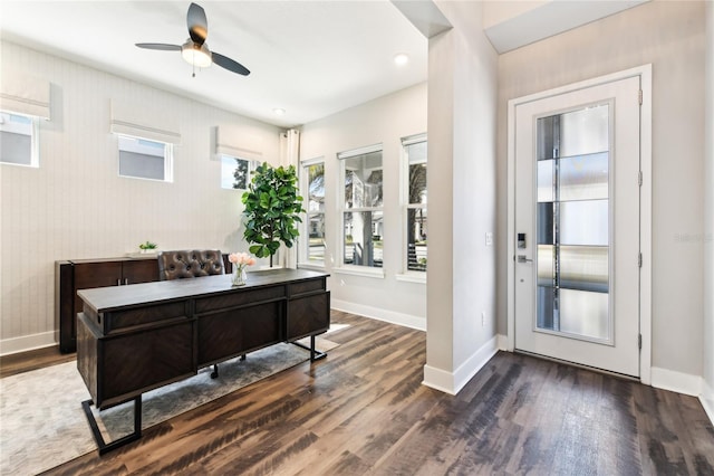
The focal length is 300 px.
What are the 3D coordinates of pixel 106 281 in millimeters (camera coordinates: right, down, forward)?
(-2681, 460, 3258)

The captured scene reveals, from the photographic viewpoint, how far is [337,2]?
2496 millimetres

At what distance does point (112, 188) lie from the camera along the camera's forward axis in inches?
145

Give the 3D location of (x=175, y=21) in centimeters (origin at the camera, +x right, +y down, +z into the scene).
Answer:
(-164, -195, 275)

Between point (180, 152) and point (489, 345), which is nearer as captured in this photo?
point (489, 345)

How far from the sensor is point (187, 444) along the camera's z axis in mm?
1733

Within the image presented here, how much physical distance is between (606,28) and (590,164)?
1124 millimetres

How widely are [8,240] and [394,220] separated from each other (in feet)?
13.6

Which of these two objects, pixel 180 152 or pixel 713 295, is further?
pixel 180 152

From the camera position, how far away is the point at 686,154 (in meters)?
2.25

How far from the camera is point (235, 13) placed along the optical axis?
103 inches

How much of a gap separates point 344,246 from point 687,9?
4152 millimetres

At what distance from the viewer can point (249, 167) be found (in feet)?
16.9

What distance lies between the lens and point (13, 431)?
1.83 meters

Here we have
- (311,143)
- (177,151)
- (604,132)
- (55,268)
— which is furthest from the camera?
(311,143)

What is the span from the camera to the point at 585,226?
8.75ft

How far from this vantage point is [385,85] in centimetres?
389

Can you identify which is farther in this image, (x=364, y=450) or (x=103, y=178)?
(x=103, y=178)

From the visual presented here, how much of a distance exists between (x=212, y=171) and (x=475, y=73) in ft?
12.4

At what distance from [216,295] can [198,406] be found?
77 centimetres

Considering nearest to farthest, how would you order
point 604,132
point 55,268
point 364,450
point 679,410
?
point 364,450 < point 679,410 < point 604,132 < point 55,268

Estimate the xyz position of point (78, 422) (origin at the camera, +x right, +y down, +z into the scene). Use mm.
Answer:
(-1758, 1166, 1922)

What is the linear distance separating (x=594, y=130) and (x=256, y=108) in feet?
13.9
